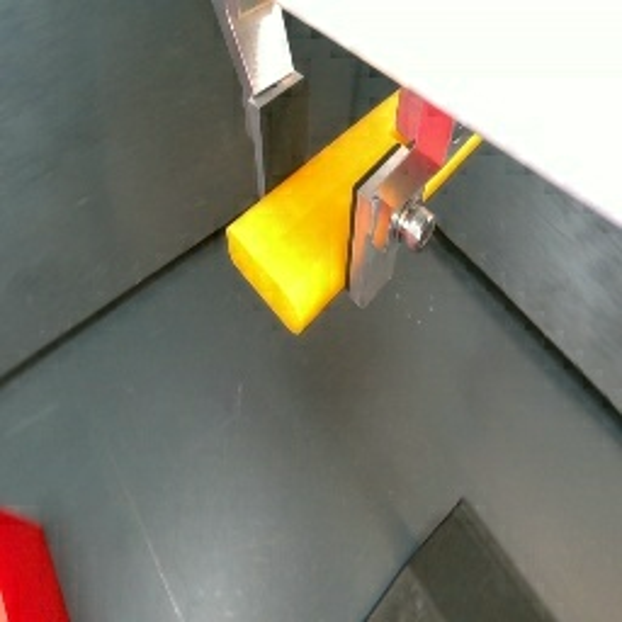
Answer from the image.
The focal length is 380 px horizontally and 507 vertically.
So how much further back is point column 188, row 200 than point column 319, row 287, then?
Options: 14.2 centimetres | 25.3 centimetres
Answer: 14.2 centimetres
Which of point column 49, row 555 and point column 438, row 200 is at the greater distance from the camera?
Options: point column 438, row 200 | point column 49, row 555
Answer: point column 438, row 200
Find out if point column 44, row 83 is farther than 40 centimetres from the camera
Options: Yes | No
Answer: No
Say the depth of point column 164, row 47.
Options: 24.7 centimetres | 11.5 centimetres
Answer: 24.7 centimetres
